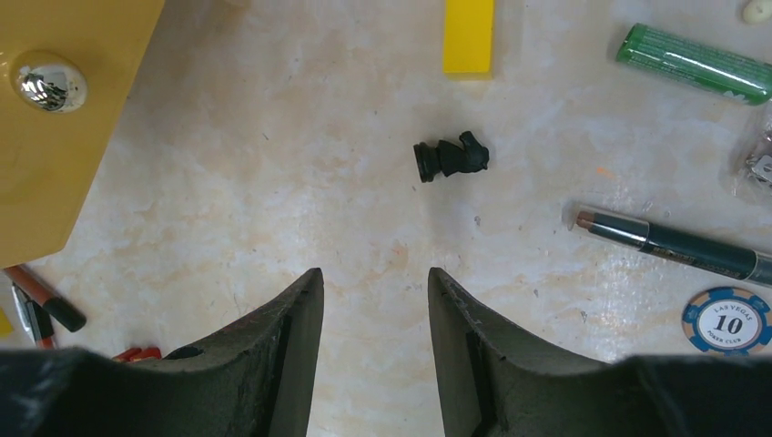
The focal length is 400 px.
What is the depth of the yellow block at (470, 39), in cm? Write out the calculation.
Physical span ≈ 2.5 cm
Edge pixels: (444, 38), (492, 40)
Span in pixels = √((492 − 444)² + (40 − 38)²) = 48 px
Distance = focal length × physical span ÷ span in pixels = 400 × 2.5 ÷ 48 = 20.8 cm
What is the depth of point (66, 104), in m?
0.15
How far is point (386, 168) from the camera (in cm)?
25.6
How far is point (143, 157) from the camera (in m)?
0.32
